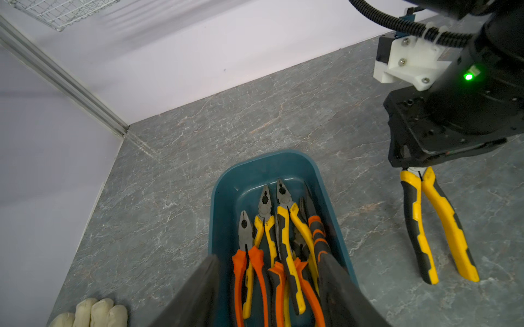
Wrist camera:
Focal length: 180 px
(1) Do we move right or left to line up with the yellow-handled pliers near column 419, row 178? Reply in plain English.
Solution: Right, I think.
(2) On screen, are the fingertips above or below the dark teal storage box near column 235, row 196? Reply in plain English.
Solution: In the picture, the fingertips are below the dark teal storage box near column 235, row 196.
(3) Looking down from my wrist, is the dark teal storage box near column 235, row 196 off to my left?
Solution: Yes
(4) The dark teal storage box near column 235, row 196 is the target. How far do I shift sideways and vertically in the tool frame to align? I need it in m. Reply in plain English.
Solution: The in-plane displacement from the gripper axis to the dark teal storage box near column 235, row 196 amounts to 0.053 m left and 0.120 m down.
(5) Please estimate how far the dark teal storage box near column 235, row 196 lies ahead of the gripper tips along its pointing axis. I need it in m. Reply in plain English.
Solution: The dark teal storage box near column 235, row 196 is 0.213 m ahead.
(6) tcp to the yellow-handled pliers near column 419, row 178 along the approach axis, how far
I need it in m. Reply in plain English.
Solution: 0.108 m along the approach axis.
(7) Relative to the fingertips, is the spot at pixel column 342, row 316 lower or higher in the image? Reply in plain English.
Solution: In the image, the spot at pixel column 342, row 316 appears lower than the fingertips.
